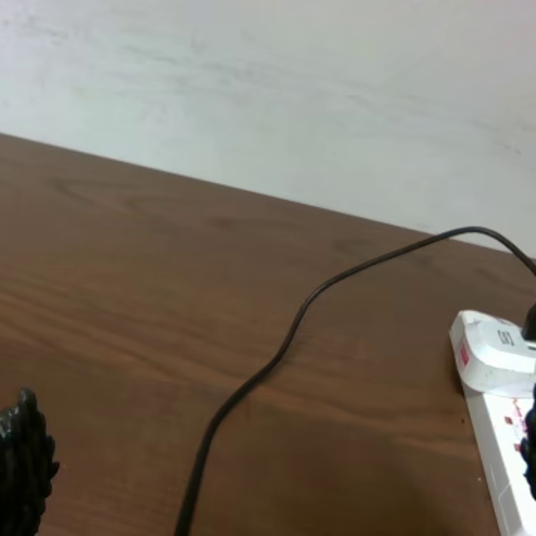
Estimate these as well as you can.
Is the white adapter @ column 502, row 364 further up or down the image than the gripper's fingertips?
up
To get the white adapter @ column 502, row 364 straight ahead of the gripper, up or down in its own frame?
down
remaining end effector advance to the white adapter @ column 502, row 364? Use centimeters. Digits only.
19.2
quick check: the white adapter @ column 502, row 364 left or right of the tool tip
right
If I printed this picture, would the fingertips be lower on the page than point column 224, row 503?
no
